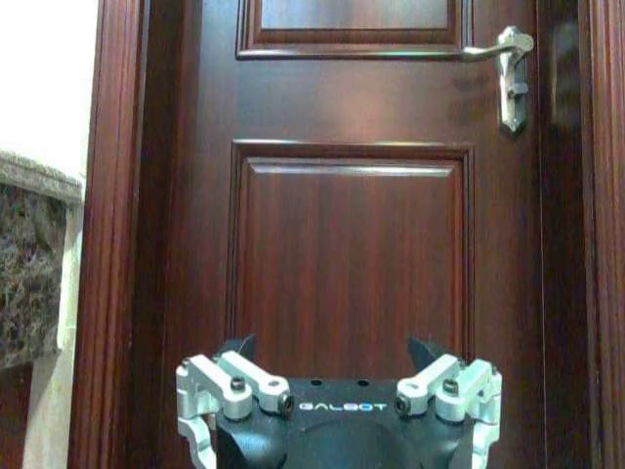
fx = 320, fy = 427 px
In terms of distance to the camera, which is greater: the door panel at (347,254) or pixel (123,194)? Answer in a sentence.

The door panel at (347,254) is deeper.

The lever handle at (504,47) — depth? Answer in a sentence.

I'd estimate 0.557 meters.

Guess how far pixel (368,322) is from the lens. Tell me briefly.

Around 0.590 meters.

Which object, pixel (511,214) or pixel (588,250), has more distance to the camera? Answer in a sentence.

Pixel (511,214), it's more distant.

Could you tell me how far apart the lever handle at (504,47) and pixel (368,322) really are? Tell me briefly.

Around 0.438 meters.

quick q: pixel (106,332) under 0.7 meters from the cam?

yep

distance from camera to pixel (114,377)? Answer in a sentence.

Pixel (114,377) sits about 0.488 meters away.

